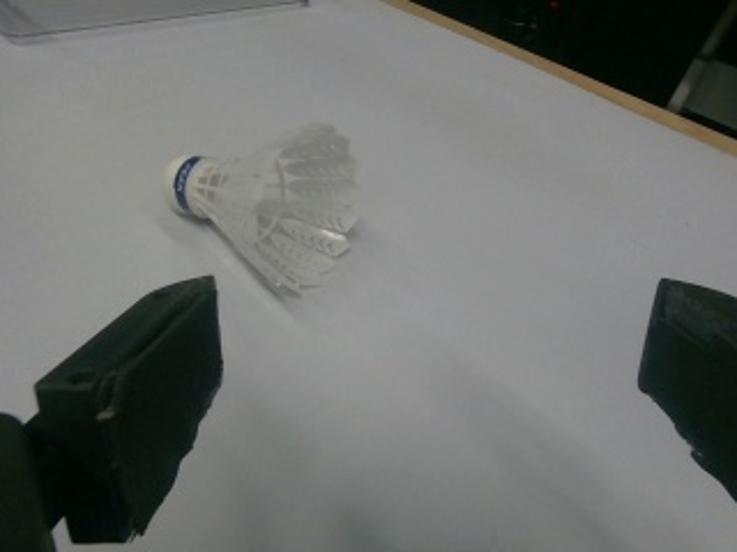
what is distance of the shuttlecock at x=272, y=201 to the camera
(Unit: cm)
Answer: around 17.5 centimeters
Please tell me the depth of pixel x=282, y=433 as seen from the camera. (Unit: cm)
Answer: around 15.6 centimeters
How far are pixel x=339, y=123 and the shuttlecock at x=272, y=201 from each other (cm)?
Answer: around 14.6 centimeters
